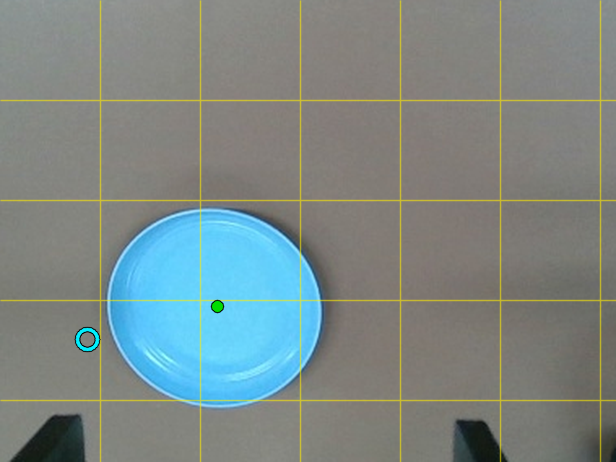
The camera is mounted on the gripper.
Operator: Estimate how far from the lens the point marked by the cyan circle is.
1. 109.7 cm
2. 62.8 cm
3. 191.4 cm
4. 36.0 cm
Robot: 2
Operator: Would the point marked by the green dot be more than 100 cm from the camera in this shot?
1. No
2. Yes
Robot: 1
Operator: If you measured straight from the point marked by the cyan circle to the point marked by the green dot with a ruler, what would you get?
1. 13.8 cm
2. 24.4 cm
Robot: 1
